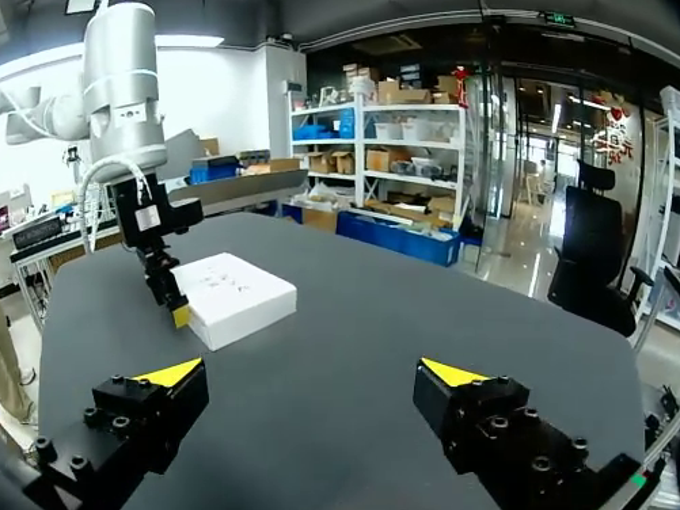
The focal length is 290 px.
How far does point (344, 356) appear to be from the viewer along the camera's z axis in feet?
1.019

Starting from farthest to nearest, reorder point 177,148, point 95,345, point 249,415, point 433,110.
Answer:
point 177,148, point 433,110, point 95,345, point 249,415

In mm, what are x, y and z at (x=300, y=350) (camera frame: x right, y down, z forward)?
(-45, 112, 319)

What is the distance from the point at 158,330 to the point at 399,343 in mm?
326

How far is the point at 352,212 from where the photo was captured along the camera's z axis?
299.0 cm

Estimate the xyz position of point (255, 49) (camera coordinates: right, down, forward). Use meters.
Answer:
(-1.125, -2.990, 3.210)

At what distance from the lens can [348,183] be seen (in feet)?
11.893

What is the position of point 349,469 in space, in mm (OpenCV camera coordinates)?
(12, 167, 177)

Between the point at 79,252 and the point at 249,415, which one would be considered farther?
the point at 79,252

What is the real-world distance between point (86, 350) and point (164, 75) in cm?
365.5

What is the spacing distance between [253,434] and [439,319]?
286 millimetres

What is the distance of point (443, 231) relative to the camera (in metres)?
2.482

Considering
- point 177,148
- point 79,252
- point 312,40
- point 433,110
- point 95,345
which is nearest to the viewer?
point 95,345

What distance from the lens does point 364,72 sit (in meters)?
3.007

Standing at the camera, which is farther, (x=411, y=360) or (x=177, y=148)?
(x=177, y=148)

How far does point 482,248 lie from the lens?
2448 millimetres

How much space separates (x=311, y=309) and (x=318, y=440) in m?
0.214

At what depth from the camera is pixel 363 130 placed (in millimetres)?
2917

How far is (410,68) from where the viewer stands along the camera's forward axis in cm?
233.1

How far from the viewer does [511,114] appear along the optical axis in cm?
367.9

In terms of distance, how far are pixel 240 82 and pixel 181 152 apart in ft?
4.584

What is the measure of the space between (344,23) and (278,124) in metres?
1.723

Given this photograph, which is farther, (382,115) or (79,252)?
(382,115)
